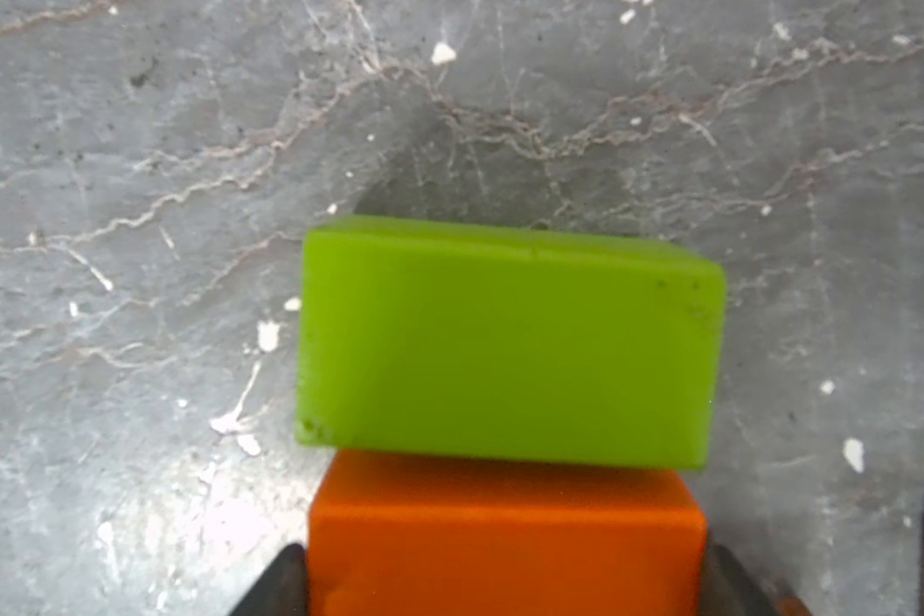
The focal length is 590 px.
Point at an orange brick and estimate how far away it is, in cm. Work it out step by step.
Pixel: (506, 583)
Opposite edges: (308, 574), (697, 595)
Size in pixels = sqrt((697 - 308)^2 + (595 - 574)^2) = 390 px
Actual size ≈ 5.7 cm
Depth = focal length * actual size / size in pixels = 590 * 5.7 / 390 = 8.6 cm
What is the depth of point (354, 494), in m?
0.085
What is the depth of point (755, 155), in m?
0.113
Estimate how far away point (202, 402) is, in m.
0.112
